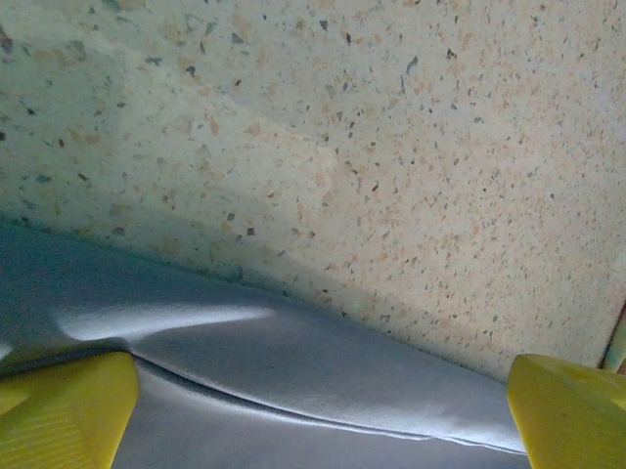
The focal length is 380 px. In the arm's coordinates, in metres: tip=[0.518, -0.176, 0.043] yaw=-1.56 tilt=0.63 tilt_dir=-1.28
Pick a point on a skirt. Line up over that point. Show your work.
Skirt: pixel (293, 356)
Going straight down, the gripper lands at: (270, 329)
Offset right in the picture: about 0.009 m
Offset up in the picture: about -0.014 m
Picture right, in the arm's axes = (cos(yaw), sin(yaw)) = (cos(-1.56), sin(-1.56)) = (0.011, -1.000)
Picture up, in the arm's axes = (-sin(yaw), cos(yaw)) = (1.000, 0.011)
Move = offset right * picture right + offset up * picture up = 0.009 * (0.011, -1.000) + (-0.014) * (1.000, 0.011) = (-0.014, -0.009) m
New position = tip + move = (0.518, -0.176) + (-0.014, -0.009) = (0.504, -0.185) m
Distance to move = sqrt((-0.014)^2 + (-0.009)^2) = 0.017 m
Lined up already (within 0.02 m)? 0.017 < 0.02, so yes
